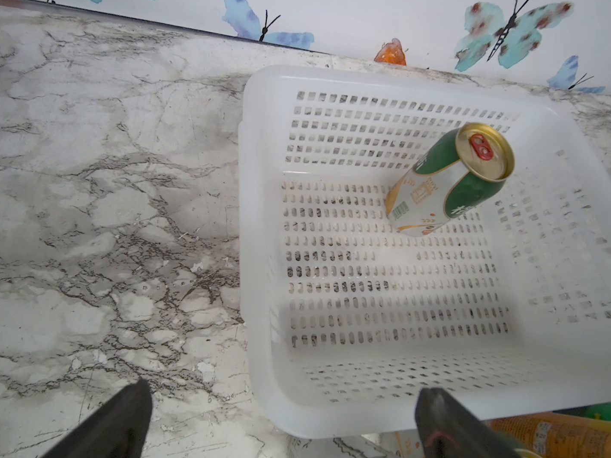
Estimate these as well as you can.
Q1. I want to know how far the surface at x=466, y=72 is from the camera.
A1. The camera is 19.6 inches from the surface at x=466, y=72.

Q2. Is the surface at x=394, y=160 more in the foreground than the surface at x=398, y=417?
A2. no

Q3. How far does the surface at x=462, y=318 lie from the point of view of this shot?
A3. It's 12.6 inches away.

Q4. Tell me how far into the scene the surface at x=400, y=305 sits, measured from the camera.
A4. Maybe 12.1 inches.

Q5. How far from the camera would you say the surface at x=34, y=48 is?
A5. The depth is 12.4 inches.

